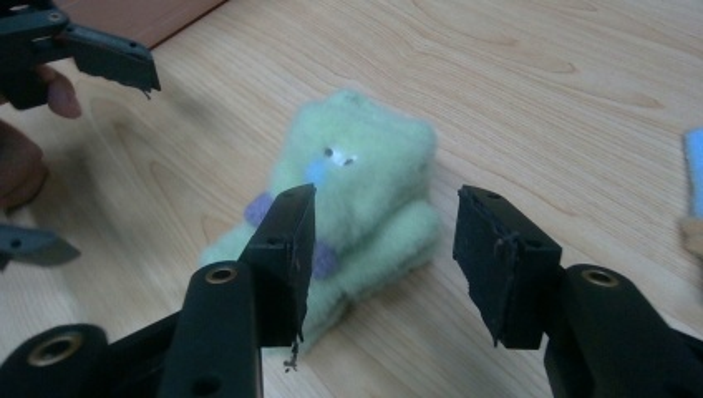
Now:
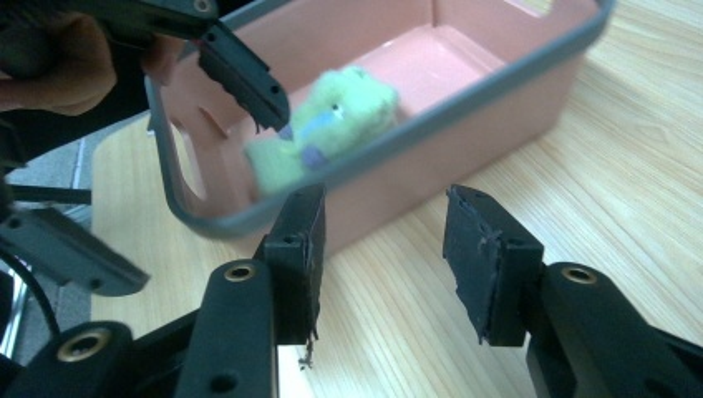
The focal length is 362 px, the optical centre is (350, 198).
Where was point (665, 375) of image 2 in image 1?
on the gripper
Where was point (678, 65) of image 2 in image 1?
out of view
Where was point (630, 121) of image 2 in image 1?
out of view
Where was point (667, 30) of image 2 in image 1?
out of view
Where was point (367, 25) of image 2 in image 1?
out of view
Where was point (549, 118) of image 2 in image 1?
out of view
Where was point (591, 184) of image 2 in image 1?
out of view
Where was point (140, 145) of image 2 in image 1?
out of view
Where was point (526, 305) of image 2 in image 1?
on the gripper
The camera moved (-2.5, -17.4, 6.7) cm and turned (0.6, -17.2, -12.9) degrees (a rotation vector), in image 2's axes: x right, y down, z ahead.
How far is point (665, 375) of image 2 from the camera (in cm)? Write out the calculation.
Same point in image 1: it moves with the camera, so can't triangulate
Depth by eye ≈ 4.8 cm
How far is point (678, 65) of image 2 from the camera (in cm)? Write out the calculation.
Same point in image 1: out of view, so can't triangulate
Depth by eye ≈ 26.1 cm
